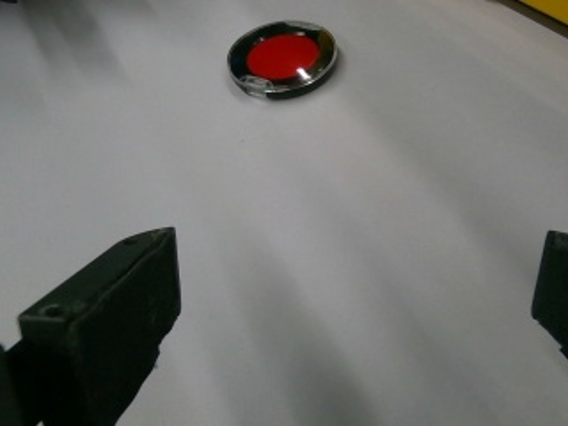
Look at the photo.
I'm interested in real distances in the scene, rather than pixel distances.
Operator: Kindly provide the distance between the point at (249, 59) and the point at (114, 389).
Robot: Roughly 19 centimeters
Operator: What's the camera depth reading for the disc?
Robot: Roughly 21 centimeters
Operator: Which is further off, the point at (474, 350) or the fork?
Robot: Not visible
